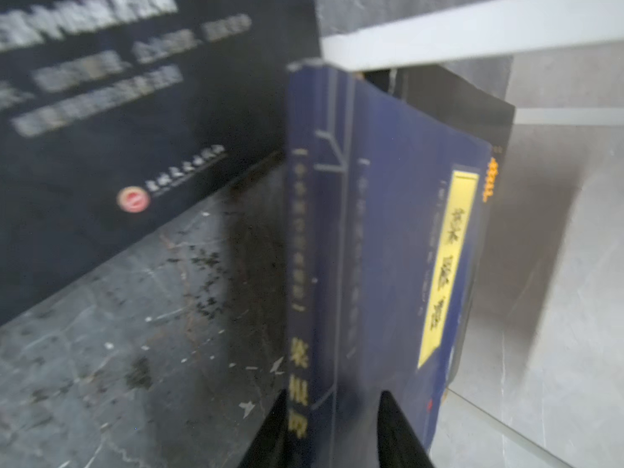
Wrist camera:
Input: how far ahead along the gripper direction is the dark-covered book at (119, 93)
Give it in centimeters.
Output: 1.2
Input: Is the dark-covered book at (119, 93) to the gripper's left or to its right?
Output: left
Input: In the wrist camera image, does the gripper need to move up or down to point straight at the dark-covered book at (119, 93)?
Output: up
